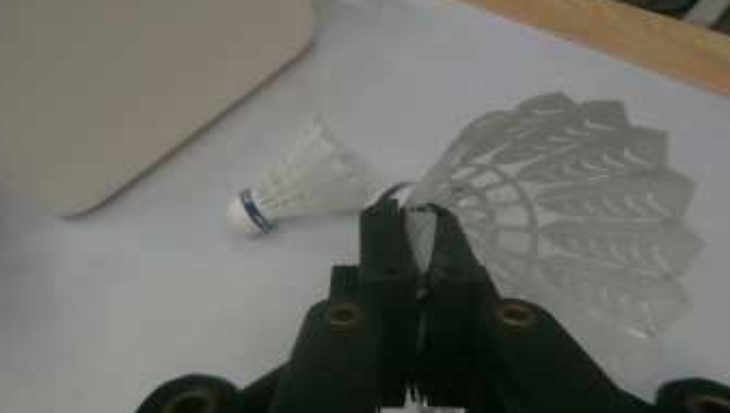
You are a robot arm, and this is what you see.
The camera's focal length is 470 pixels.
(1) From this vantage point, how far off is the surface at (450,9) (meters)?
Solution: 0.393 m
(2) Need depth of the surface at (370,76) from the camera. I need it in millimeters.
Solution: 353 mm
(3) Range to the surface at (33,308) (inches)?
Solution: 10.4 in
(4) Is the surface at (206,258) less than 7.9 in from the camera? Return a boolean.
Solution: False
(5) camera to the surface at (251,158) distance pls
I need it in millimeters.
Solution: 316 mm
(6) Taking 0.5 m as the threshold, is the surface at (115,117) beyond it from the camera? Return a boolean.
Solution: False
